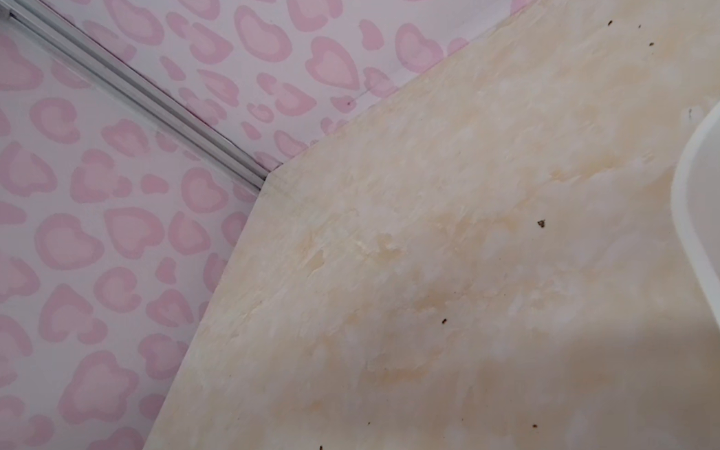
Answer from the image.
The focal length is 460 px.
Of the spot at 665,208 and the spot at 529,75, the one sitting further away is the spot at 529,75.
Between the spot at 96,128 and the spot at 280,6, the one that lies farther from the camera is the spot at 96,128.
From the lens, the spot at 201,346 is about 25.5 inches away.
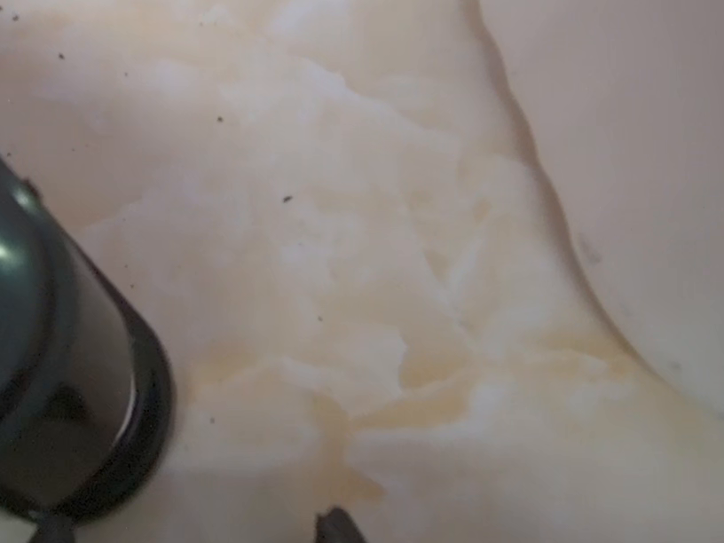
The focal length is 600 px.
From the lens, the spot at 232,225 is about 4.5 inches away.
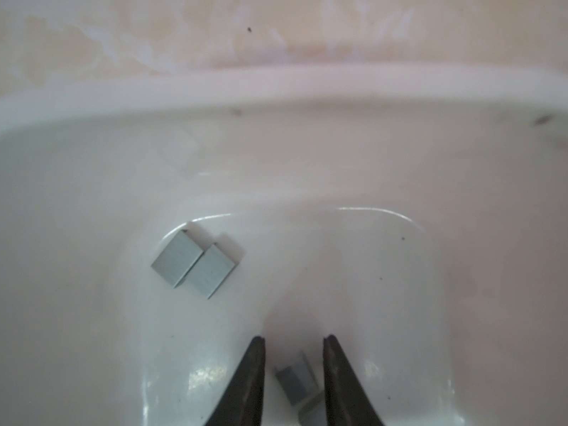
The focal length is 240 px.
From the lens, the spot at 298,14 is about 4.1 inches away.
